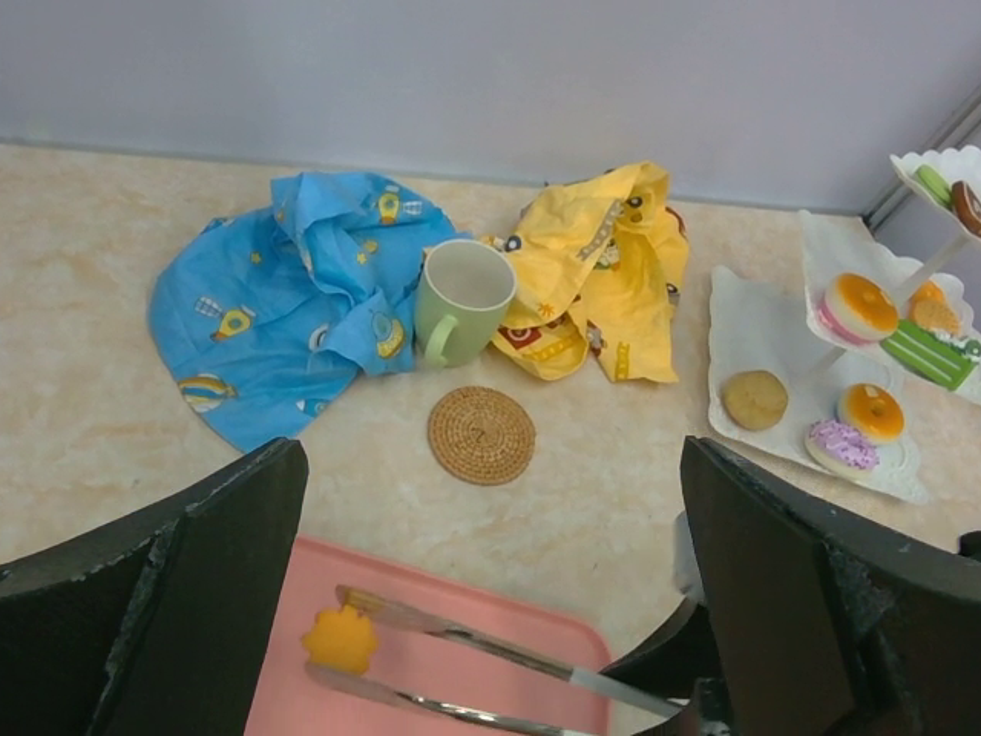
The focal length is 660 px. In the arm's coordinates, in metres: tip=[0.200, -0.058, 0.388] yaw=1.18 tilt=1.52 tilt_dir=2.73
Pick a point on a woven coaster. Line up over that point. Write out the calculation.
Woven coaster: pixel (477, 428)
Where the gripper would land: (348, 728)
Offset right in the picture: about 0.084 m
Offset up in the picture: about 0.243 m
Picture right, in the arm's axes = (cos(yaw), sin(yaw)) = (cos(1.18), sin(1.18)) = (0.381, 0.925)
Picture up, in the arm's axes = (-sin(yaw), cos(yaw)) = (-0.925, 0.381)
Move = offset right * picture right + offset up * picture up = 0.084 * (0.381, 0.925) + 0.243 * (-0.925, 0.381) = (-0.193, 0.170) m
Target = tip + move = (0.200, -0.058) + (-0.193, 0.170) = (0.007, 0.112) m
Distance to move = sqrt((-0.193)^2 + 0.170^2) = 0.257 m
Already lined up (within 0.02 m)? 0.257 >= 0.02, so no
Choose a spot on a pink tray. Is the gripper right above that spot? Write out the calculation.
Pink tray: pixel (437, 667)
Where the gripper would land: (348, 728)
Offset right in the picture: about 0.059 m
Offset up in the picture: about 0.041 m
Picture right, in the arm's axes = (cos(yaw), sin(yaw)) = (cos(1.18), sin(1.18)) = (0.381, 0.925)
Picture up, in the arm's axes = (-sin(yaw), cos(yaw)) = (-0.925, 0.381)
Move = offset right * picture right + offset up * picture up = 0.059 * (0.381, 0.925) + 0.041 * (-0.925, 0.381) = (-0.015, 0.070) m
Target = tip + move = (0.200, -0.058) + (-0.015, 0.070) = (0.185, 0.012) m
Distance to move = sqrt((-0.015)^2 + 0.070^2) = 0.072 m
Lined up (within 0.02 m)? 0.072 >= 0.02, so no
